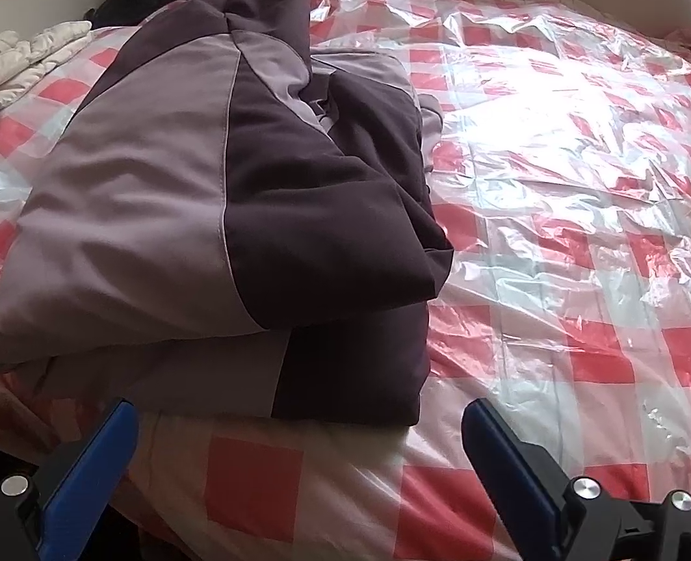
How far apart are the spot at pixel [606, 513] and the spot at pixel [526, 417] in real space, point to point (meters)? 0.176 meters
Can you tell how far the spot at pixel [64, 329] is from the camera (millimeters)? 158 millimeters
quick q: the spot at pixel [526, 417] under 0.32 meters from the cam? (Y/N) Y
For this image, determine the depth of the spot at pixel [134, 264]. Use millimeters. 158 millimeters
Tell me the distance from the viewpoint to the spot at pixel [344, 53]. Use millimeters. 361 millimeters
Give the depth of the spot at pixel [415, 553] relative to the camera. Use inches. 7.1 inches
